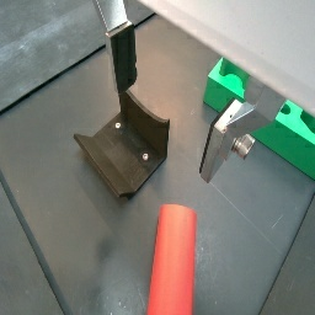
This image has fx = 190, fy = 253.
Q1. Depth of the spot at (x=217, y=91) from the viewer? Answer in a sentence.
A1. The spot at (x=217, y=91) has a depth from the camera of 37.1 centimeters.

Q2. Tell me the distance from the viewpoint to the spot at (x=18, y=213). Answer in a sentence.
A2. The spot at (x=18, y=213) lies at roughly 30.2 centimeters from the camera.

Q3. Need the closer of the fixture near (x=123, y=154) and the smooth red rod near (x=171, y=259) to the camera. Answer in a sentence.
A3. In the depth comparison of the fixture near (x=123, y=154) and the smooth red rod near (x=171, y=259), the closer one is the smooth red rod.

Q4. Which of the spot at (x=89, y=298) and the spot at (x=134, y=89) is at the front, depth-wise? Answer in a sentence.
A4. Checking the spot at (x=89, y=298) against the spot at (x=134, y=89), the one with less depth is the spot at (x=89, y=298).

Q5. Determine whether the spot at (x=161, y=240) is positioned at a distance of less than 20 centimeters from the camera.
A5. Nope.

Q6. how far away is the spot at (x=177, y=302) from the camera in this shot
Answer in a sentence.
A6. Along the camera's viewing axis, the spot at (x=177, y=302) is 21.9 centimeters out.

